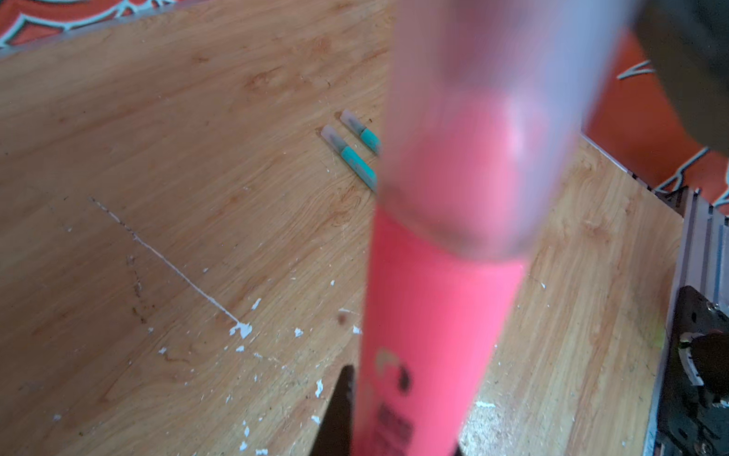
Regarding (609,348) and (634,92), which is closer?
(609,348)

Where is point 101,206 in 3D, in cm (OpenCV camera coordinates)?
(-23.1, -1.9, 28.6)

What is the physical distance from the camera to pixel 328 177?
352mm

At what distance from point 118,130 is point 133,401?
0.773 ft

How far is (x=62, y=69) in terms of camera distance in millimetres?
329

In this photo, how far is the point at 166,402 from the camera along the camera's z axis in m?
0.244

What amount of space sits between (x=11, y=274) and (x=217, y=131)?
0.192 m

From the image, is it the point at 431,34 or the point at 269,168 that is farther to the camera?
the point at 269,168

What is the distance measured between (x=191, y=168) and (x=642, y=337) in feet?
1.739

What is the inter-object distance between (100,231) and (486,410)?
1.208 feet

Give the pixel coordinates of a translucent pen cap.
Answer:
(483,117)

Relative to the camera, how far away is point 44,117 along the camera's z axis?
305mm

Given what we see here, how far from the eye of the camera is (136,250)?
279mm

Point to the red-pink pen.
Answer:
(435,331)

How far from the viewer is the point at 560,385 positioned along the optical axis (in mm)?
316

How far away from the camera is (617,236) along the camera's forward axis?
420mm

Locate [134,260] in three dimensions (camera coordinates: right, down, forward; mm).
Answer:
(-193, 25, 275)

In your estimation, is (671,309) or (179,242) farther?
(671,309)

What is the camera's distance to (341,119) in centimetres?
38.7
